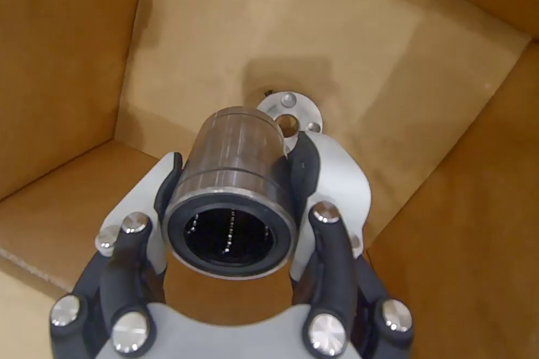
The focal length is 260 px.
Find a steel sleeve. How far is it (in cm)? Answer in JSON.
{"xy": [232, 197], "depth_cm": 8.6}
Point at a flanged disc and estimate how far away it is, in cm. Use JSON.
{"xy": [289, 109], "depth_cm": 20.0}
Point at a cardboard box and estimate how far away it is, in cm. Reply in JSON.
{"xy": [37, 58], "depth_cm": 14.6}
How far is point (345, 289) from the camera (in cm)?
6.4
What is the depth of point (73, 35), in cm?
16.4
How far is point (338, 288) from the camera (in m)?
0.064
